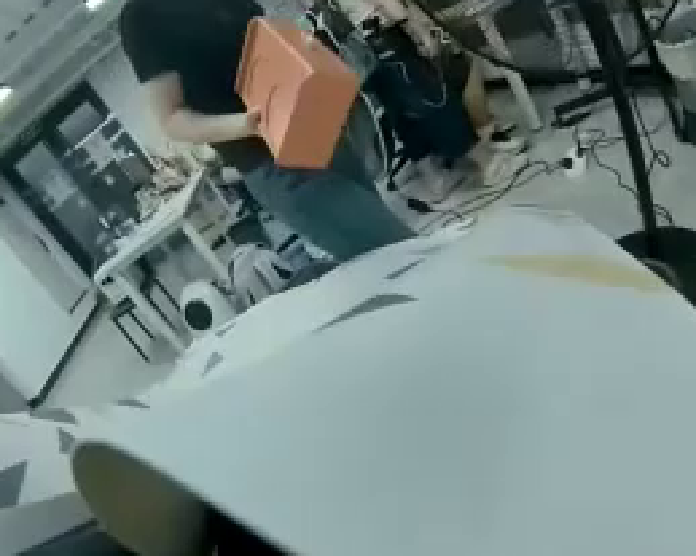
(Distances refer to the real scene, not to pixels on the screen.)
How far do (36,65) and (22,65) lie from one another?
0.19 m

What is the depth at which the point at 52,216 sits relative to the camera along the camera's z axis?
3.95 m

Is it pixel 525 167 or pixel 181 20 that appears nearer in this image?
pixel 181 20

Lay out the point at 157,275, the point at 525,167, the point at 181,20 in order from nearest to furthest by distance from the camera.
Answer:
the point at 181,20 < the point at 525,167 < the point at 157,275

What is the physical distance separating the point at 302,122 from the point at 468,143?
81.96 inches

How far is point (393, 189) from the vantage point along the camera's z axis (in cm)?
267.5

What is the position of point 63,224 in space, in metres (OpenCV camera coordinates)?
(-3.386, -0.663, 4.033)

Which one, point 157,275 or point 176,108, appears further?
point 157,275

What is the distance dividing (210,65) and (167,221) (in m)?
1.45

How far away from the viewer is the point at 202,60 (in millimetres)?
753

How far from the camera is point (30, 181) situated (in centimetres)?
373.0

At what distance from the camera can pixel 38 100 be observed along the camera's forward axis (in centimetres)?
346.5

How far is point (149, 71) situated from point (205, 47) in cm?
13.3

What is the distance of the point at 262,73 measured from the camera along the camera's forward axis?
586mm

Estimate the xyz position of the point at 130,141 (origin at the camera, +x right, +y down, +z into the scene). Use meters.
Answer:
(-2.513, -1.683, 4.188)

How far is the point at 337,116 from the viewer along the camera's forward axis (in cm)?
52.5

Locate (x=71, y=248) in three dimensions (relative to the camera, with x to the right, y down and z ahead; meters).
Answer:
(-3.316, -0.358, 4.120)

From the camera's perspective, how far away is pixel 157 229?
2.04 meters

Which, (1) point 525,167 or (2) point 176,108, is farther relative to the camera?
(1) point 525,167

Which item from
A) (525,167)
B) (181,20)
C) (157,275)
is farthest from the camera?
(157,275)

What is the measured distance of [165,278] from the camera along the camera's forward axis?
2.90 m

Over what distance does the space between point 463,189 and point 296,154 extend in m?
1.90

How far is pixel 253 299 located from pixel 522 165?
5.126 feet
